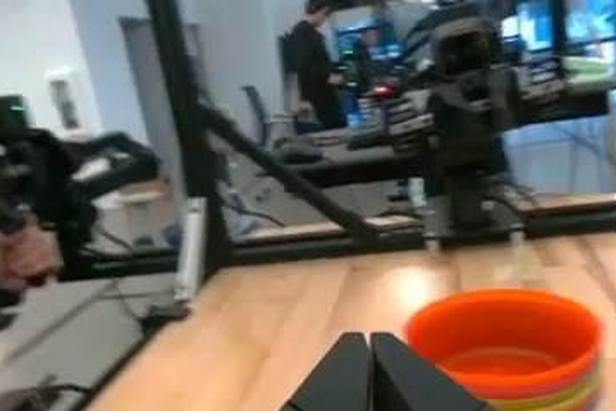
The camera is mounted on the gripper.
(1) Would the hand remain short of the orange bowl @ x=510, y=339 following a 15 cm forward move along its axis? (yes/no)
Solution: yes
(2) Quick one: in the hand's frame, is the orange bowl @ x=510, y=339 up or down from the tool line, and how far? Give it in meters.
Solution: down by 0.136 m
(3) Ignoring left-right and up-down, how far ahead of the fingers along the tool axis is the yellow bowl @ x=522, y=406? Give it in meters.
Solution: ~0.160 m
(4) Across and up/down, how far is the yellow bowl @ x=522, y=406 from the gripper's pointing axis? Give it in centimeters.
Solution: right by 9.8 cm and down by 12.7 cm
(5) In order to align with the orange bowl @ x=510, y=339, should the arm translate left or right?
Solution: right
